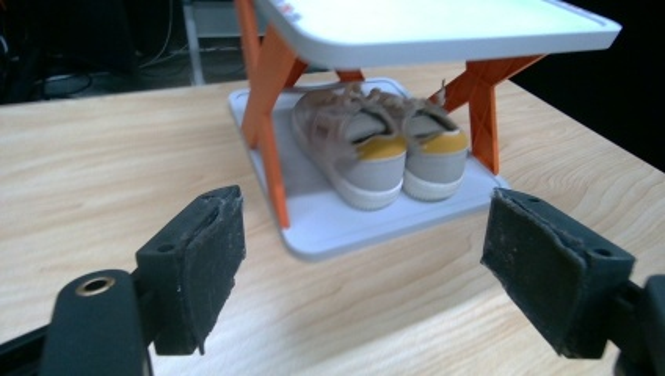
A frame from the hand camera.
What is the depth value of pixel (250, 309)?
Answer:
Around 23.7 centimeters
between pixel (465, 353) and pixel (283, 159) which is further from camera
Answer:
Pixel (283, 159)
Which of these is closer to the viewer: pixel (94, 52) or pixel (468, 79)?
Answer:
Pixel (468, 79)
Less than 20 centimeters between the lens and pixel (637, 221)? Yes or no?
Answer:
No
